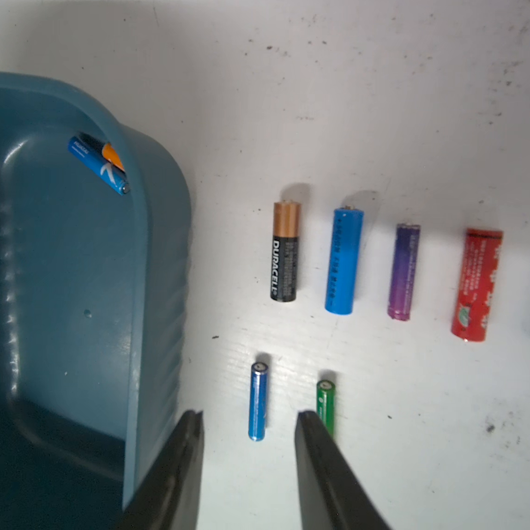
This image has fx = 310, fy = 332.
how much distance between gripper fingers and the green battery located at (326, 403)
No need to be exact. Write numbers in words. Nine centimetres.
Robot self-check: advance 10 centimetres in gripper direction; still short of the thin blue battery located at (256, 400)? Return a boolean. False
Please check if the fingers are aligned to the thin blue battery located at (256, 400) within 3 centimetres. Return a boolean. False
